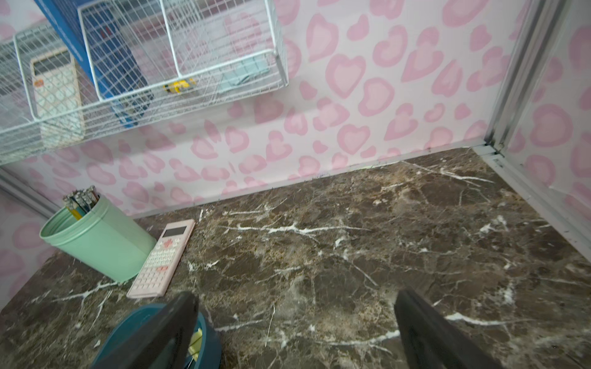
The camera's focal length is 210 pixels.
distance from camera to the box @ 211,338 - 27.5 cm.
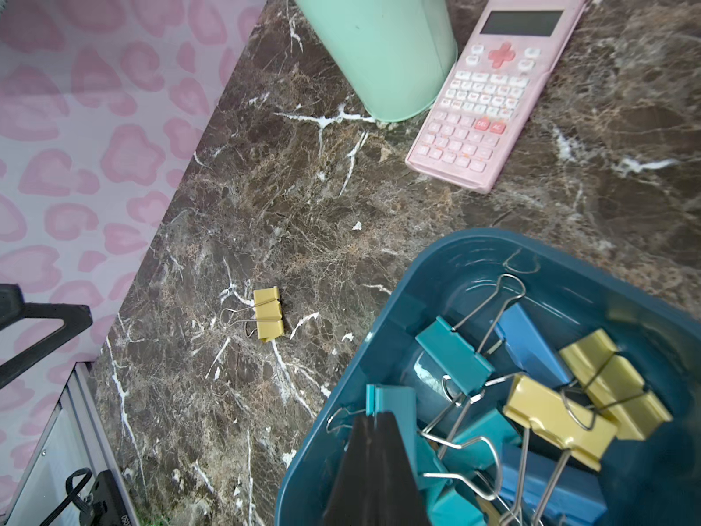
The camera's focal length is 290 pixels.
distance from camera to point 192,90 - 51.5 cm.
